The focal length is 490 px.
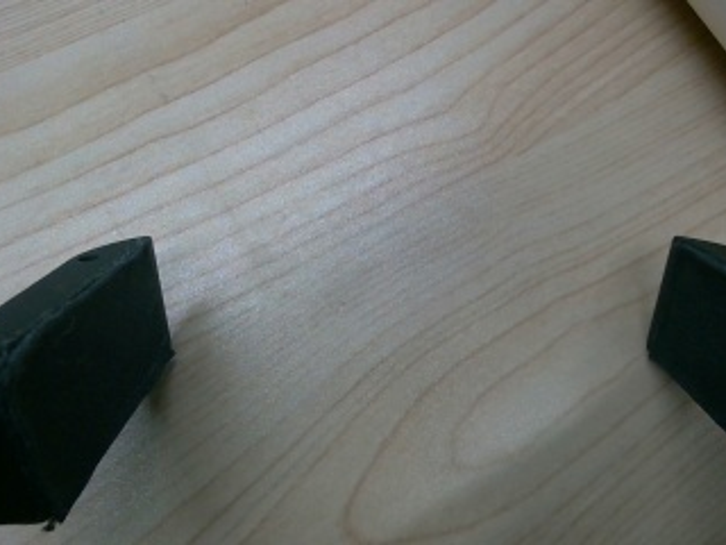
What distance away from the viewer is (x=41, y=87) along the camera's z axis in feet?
0.401

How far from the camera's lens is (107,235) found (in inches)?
4.26

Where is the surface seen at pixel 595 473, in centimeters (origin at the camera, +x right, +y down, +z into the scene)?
(4.3, 3.7, 8.9)

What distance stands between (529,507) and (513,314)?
0.036 meters

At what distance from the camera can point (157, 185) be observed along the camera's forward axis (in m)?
0.112

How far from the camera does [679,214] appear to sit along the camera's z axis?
0.355ft

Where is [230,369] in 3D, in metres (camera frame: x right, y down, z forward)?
(-0.026, 0.019, 0.097)

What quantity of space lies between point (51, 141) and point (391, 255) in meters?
0.084

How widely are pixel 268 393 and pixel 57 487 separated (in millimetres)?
39

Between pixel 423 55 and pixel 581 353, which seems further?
pixel 423 55

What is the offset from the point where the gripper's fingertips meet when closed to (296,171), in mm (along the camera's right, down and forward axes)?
(-23, -18, 6)

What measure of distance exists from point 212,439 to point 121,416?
0.023m

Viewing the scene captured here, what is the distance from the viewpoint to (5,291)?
0.103 metres

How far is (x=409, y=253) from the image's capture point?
4.15 inches

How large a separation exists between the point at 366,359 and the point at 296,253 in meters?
0.027

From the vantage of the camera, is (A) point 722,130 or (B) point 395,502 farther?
(A) point 722,130

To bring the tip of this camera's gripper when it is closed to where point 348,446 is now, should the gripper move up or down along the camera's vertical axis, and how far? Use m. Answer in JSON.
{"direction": "down", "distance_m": 0.037}

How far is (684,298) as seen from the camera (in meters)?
0.077

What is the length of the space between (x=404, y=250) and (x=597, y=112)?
0.201ft

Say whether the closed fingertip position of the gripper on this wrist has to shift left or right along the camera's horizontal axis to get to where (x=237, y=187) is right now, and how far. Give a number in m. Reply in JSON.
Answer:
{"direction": "left", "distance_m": 0.037}

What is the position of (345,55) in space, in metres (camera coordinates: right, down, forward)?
(-0.004, -0.055, 0.125)

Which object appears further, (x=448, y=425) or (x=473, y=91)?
(x=473, y=91)

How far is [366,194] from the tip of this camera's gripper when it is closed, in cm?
1.5

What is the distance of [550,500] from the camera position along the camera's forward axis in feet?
0.286

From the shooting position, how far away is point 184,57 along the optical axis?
0.411 ft
